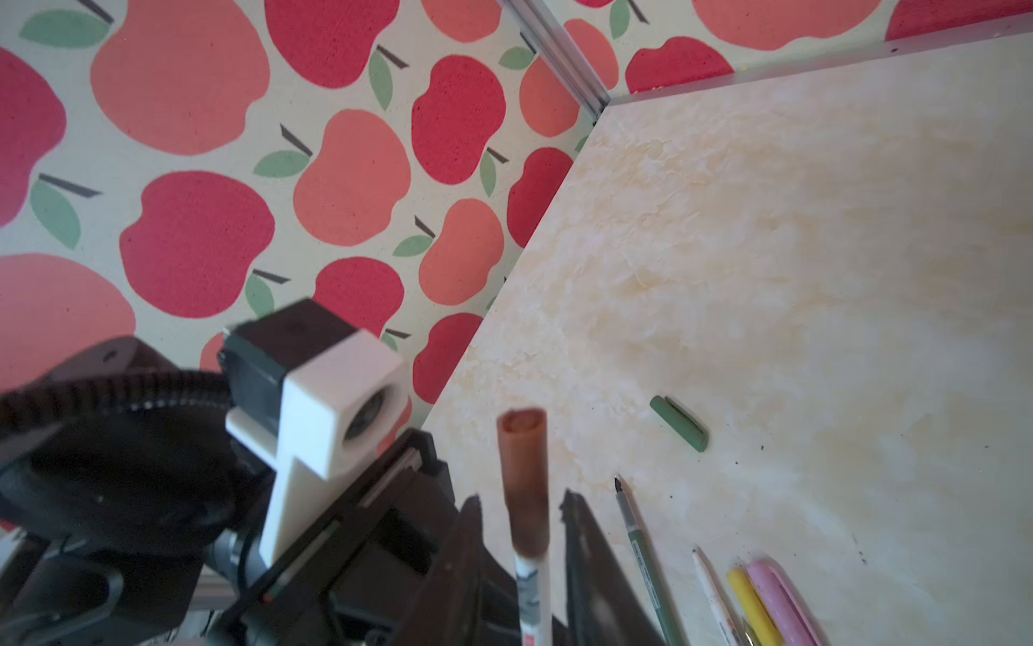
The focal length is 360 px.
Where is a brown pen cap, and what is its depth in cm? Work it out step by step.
Position in the image: (522, 425)
Opposite edges: (502, 483), (548, 482)
Span in pixels = √((548 - 502)² + (483 - 482)²) = 46 px
True span ≈ 1.1 cm
Distance from the camera = focal length × true span / span in pixels = 360 × 1.1 / 46 = 8.6 cm
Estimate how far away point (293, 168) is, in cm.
49.3
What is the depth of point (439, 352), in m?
0.682
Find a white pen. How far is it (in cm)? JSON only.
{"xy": [719, 609], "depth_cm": 24.6}
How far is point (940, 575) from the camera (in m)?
0.193
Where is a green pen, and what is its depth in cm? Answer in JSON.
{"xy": [647, 563], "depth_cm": 28.8}
